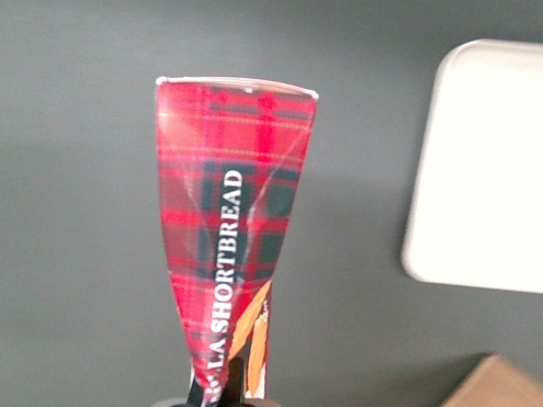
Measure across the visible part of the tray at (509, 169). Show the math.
True span ≈ 27.4 cm
Edges: (497, 289), (518, 43)
Span in pixels = √((518 - 497)² + (289 - 43)²) = 247 px
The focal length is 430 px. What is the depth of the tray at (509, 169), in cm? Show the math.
Distance = focal length · true span / span in pixels = 430 · 27.4 / 247 = 47.7 cm
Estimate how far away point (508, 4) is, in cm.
43.3
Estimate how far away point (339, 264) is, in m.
0.514
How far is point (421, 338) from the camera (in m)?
0.538
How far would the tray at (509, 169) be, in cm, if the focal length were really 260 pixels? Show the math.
Distance = focal length · true span / span in pixels = 260 · 27.4 / 247 = 28.8 cm
